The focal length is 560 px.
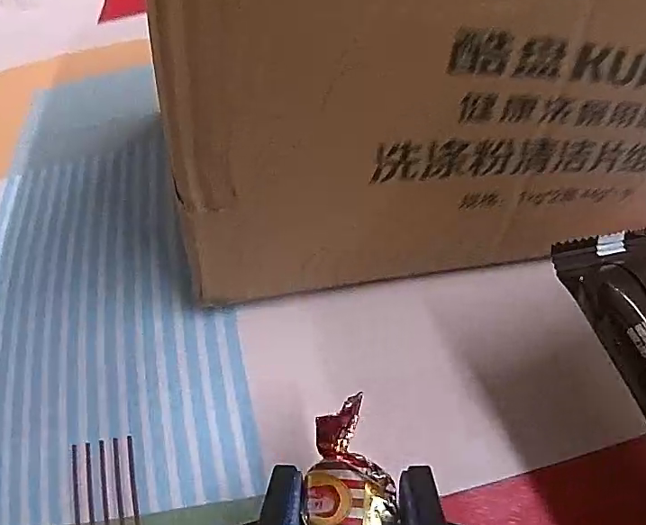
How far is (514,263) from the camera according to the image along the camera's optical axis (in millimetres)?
203

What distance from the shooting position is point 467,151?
0.150m

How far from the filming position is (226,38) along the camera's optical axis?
110 millimetres

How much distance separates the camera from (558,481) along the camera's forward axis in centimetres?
14.5

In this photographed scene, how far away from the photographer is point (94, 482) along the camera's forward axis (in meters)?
0.140

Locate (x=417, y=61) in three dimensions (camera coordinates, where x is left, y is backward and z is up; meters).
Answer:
(-0.022, -0.125, 0.048)

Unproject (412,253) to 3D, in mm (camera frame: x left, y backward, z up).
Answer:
(-29, -181, 3)

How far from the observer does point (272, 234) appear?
15.8 centimetres

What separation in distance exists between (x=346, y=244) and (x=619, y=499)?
0.117 meters

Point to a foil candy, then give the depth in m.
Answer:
(353,512), 0.105 m

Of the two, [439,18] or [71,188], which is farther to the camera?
[71,188]

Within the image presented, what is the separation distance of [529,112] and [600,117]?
2.7cm

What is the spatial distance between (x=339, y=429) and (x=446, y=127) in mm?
83

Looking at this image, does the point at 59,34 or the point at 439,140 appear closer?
the point at 439,140

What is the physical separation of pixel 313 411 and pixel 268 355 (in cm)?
2.4

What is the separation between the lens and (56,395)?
158 millimetres

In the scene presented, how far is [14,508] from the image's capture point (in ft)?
0.432

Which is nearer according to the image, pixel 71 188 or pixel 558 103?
pixel 558 103
